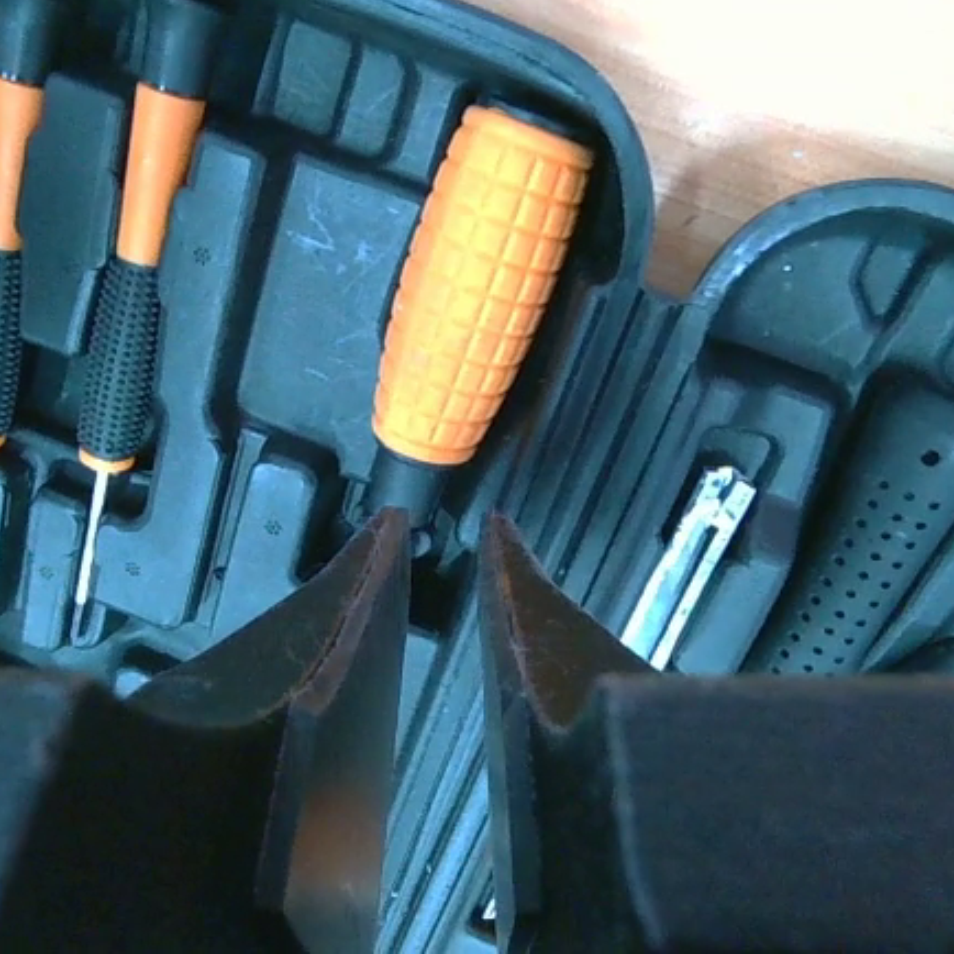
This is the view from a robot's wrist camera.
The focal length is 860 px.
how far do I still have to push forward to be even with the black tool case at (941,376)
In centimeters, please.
Around 2.5 cm forward.
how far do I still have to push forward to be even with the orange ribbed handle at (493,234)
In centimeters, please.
Around 2.9 cm forward.
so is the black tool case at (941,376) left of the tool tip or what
No.
